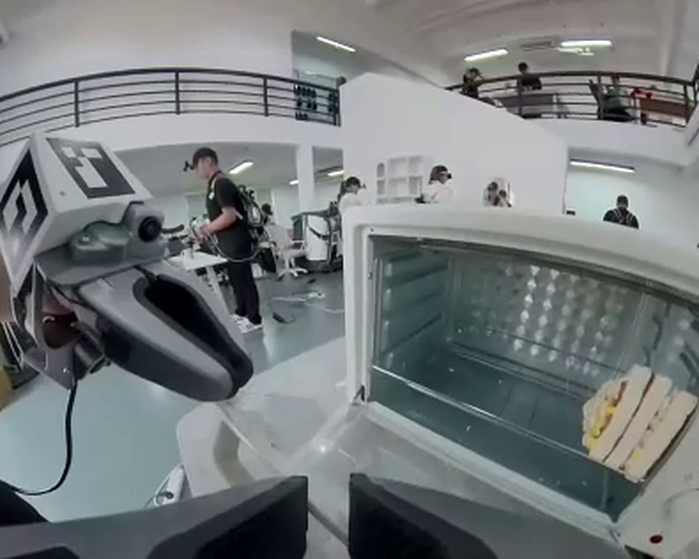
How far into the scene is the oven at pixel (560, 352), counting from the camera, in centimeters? 35.4
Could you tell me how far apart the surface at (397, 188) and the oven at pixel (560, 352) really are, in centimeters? 431.7
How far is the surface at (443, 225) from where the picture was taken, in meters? 0.213
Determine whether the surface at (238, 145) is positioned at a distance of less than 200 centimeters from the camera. no
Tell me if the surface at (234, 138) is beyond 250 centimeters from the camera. yes
